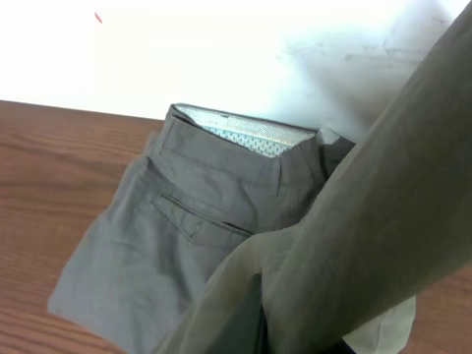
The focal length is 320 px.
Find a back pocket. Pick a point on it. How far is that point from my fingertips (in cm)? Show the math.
Where the fingertips would meet: at (274, 290), depth ≈ 9.5 cm
Back pocket: at (210, 232), depth ≈ 35.3 cm
Ahead = object depth - fingertip depth = 35.3 - 9.5 = 25.8 cm
Right of the fingertips ≈ -7.3 cm
Down from the fingertips ≈ 2.7 cm
Straight-line distance = √(ahead² + right² + down²) = √(25.8² + (-7.3)² + 2.7²) = 26.9 cm
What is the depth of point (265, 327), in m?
0.07
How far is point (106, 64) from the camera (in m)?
0.35
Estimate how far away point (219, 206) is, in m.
0.36
